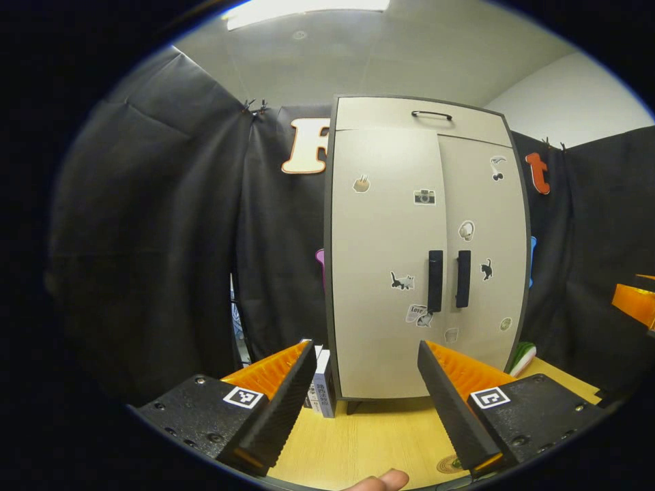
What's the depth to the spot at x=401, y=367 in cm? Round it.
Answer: 42cm
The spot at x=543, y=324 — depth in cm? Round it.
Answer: 55cm
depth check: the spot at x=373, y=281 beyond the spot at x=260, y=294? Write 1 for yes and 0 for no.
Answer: 0
